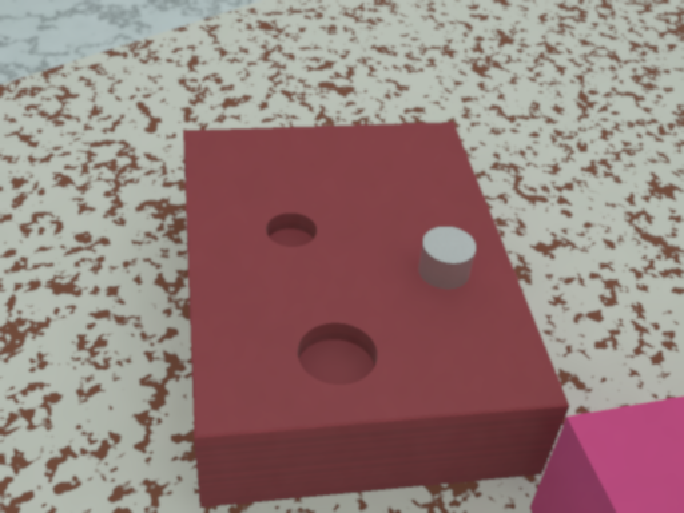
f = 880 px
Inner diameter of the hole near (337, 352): 0.8 inches
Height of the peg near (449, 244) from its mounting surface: 0.4 inches
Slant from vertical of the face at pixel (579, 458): 1°
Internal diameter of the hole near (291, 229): 0.6 inches
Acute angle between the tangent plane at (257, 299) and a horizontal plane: 0°
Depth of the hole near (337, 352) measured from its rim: 0.3 inches
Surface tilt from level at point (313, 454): 90°
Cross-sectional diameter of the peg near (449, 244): 0.6 inches
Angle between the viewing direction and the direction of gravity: 46°
